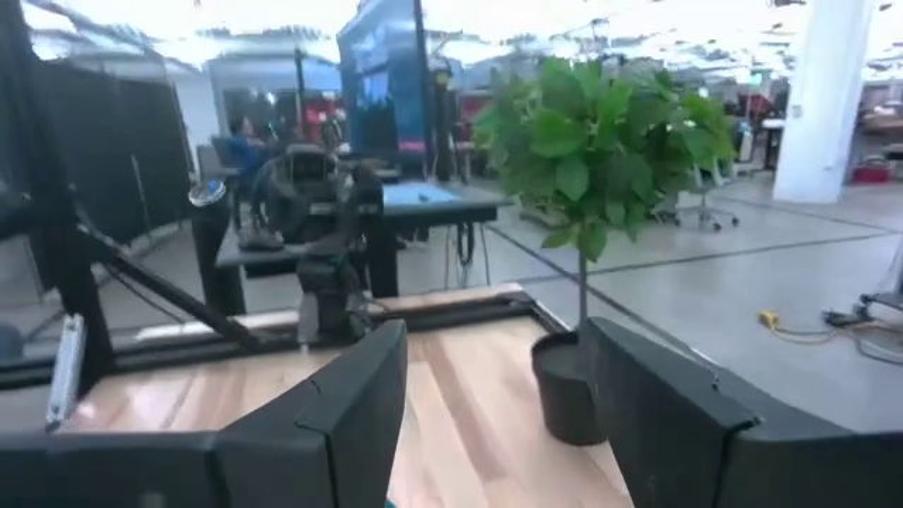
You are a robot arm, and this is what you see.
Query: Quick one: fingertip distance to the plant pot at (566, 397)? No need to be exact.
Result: The fingertips are 0.44 meters from the plant pot at (566, 397).
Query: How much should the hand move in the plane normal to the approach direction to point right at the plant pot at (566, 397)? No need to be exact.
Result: Aligning the claw with the plant pot at (566, 397) in gripper coordinates takes 0.12 meters right and 0.27 meters down.
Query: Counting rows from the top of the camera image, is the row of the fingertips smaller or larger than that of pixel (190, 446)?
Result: The row number is smaller for the fingertips.
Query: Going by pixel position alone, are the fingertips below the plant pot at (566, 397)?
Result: No.
